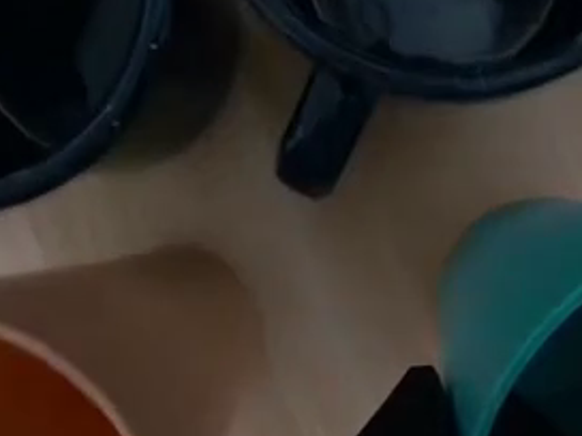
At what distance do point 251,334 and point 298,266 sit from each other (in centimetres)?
2.9

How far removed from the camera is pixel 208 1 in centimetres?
23.2

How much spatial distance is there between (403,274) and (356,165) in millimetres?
40

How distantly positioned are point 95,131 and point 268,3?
4.3cm

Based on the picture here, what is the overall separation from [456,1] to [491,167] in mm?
56

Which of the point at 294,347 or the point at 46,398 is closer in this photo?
the point at 46,398

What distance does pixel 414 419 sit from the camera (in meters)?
0.08

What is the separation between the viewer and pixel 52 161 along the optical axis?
0.488ft

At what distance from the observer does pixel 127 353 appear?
0.416ft

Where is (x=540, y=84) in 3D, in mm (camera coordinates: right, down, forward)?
(50, -27, 135)

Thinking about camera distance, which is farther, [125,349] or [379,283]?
[379,283]

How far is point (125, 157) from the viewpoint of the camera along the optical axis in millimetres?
241

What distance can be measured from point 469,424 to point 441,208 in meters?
0.15

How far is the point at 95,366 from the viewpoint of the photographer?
0.11 metres

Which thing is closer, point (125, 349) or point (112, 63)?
point (125, 349)

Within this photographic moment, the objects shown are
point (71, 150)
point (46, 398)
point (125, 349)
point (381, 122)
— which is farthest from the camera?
point (381, 122)

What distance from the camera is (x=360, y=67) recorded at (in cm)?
13.9

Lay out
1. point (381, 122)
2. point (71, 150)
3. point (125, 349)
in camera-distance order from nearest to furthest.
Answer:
point (125, 349) → point (71, 150) → point (381, 122)

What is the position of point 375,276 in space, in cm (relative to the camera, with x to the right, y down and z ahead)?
(2.9, 2.0, 23.3)

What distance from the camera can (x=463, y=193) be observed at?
0.743ft

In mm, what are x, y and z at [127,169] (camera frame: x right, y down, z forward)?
(-53, -15, 241)

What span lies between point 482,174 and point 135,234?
0.12 meters

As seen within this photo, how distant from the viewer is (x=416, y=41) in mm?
230
